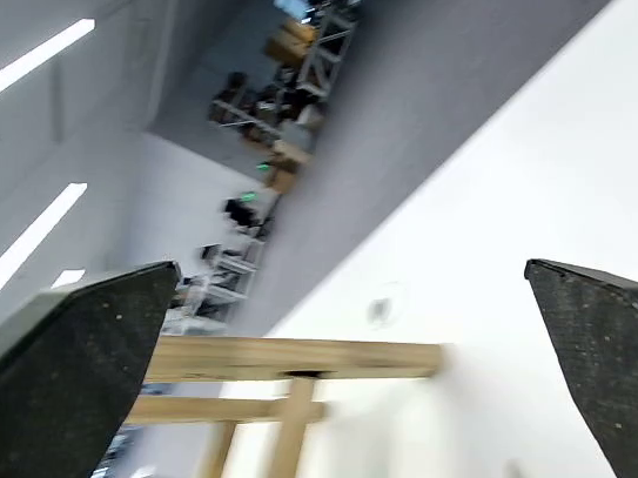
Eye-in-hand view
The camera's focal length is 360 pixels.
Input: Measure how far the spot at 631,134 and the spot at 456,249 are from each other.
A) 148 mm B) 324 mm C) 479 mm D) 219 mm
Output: A) 148 mm
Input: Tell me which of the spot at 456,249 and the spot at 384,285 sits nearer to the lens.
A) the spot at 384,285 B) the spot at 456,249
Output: B) the spot at 456,249
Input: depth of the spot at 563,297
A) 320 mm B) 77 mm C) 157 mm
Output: B) 77 mm
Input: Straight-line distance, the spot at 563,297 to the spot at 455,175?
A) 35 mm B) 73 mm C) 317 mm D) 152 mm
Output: C) 317 mm
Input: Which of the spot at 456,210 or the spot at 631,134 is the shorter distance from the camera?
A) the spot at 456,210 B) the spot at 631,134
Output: B) the spot at 631,134
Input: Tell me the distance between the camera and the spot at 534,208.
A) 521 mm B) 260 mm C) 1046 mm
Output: B) 260 mm
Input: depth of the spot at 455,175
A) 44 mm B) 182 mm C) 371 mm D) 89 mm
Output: C) 371 mm
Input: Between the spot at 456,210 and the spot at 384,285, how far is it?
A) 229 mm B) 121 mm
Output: B) 121 mm
